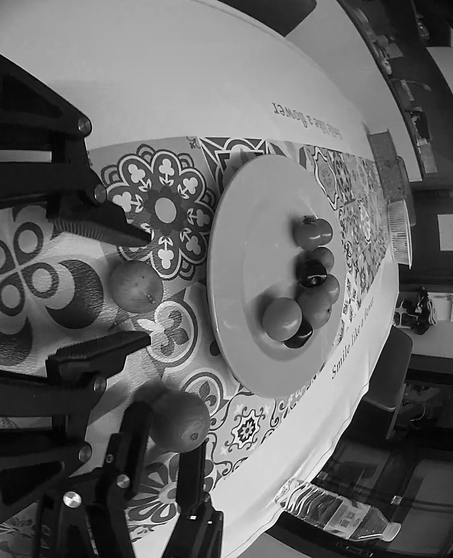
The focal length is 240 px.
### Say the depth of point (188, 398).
About 123 mm from the camera.

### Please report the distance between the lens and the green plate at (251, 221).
Close to 177 mm.

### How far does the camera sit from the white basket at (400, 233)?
696 mm, roughly.

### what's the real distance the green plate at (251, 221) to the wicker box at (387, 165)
Looks like 825 mm.

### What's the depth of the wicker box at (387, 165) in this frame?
Depth: 646 mm.

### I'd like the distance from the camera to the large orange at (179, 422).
It's roughly 110 mm from the lens.

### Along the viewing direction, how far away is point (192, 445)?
The camera is 112 mm from point (192, 445).

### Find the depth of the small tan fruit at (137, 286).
The depth is 103 mm.

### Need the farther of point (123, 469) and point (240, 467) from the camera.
Point (240, 467) sits farther back.

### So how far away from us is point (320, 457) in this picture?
I'd say 359 mm.

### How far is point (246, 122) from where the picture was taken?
192 mm.

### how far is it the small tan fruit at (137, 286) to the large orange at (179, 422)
approx 76 mm

